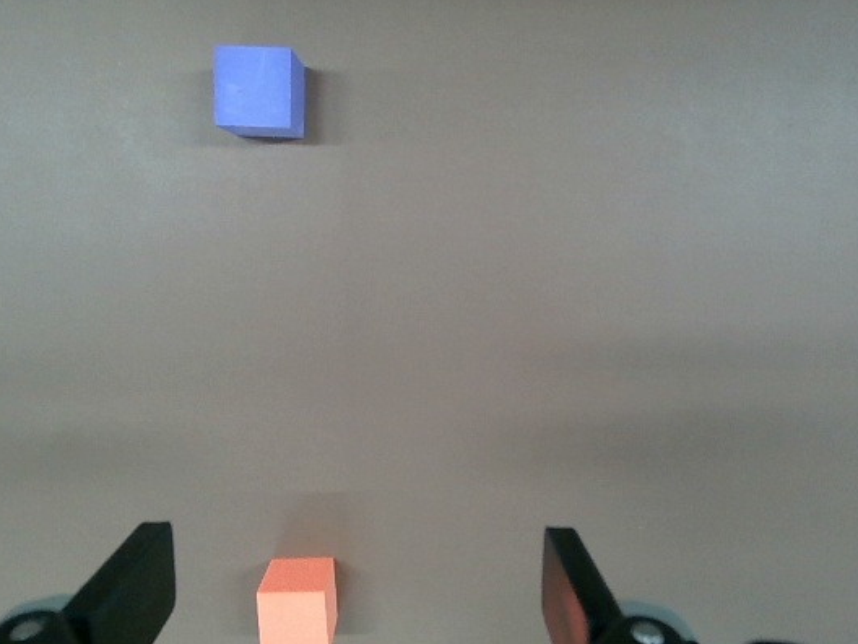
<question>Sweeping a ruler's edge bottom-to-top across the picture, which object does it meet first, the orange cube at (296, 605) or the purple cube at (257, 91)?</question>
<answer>the orange cube</answer>
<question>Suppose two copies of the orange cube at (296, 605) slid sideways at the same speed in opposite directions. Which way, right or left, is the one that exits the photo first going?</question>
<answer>left</answer>
